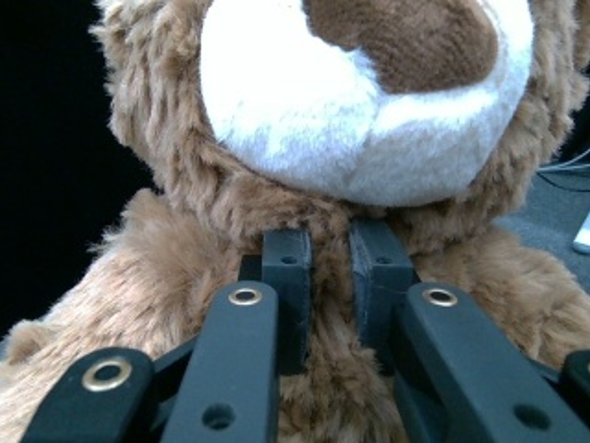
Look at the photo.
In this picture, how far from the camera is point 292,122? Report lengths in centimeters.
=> 8.8 centimeters
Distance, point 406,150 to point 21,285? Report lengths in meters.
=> 1.112 meters
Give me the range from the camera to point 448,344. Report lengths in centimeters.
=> 6.4 centimeters
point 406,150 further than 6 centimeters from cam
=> Yes
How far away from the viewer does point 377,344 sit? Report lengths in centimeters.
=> 8.6 centimeters
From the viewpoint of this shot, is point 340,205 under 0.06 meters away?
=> No
